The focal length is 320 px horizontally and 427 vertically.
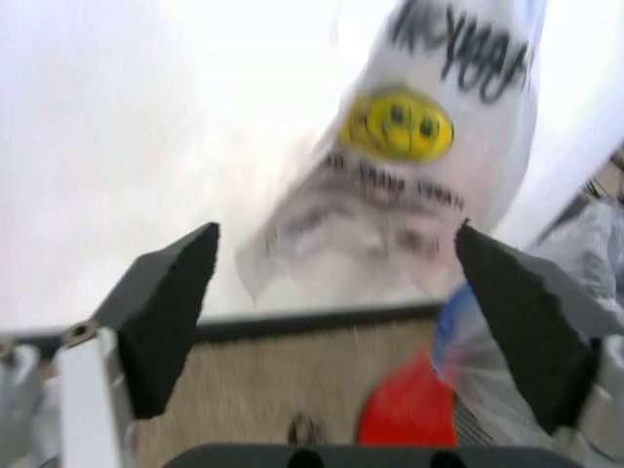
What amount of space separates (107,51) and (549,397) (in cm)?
32.5

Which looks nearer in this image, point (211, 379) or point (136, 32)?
point (136, 32)

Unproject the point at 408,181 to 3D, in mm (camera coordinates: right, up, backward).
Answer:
(121, 51, -399)

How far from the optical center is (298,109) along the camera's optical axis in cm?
33.8

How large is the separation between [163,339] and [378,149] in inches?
13.00

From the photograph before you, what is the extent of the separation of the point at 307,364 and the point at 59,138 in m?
0.44

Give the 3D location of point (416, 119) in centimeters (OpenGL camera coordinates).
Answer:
(11.9, 9.9, -35.8)

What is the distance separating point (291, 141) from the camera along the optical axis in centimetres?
35.7

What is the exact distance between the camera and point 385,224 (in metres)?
0.44

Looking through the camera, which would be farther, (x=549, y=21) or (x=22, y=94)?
(x=549, y=21)

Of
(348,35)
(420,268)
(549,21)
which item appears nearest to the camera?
(348,35)

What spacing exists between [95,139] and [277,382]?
386mm

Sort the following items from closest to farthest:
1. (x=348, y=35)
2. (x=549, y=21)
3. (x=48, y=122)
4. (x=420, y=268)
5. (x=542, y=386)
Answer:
(x=542, y=386) < (x=348, y=35) < (x=48, y=122) < (x=549, y=21) < (x=420, y=268)

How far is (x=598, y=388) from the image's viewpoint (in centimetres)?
7.1

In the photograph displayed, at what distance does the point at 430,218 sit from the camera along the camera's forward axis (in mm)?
434

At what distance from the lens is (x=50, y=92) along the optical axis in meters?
0.26

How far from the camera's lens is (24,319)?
1.298ft

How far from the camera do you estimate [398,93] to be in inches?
13.62

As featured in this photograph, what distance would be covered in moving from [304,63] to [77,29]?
0.619 feet

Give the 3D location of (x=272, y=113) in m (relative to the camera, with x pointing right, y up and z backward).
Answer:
(-0.041, 0.097, -0.333)

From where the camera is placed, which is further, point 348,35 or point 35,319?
point 35,319

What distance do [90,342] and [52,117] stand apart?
28.8 cm

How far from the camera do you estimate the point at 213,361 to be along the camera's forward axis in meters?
0.53
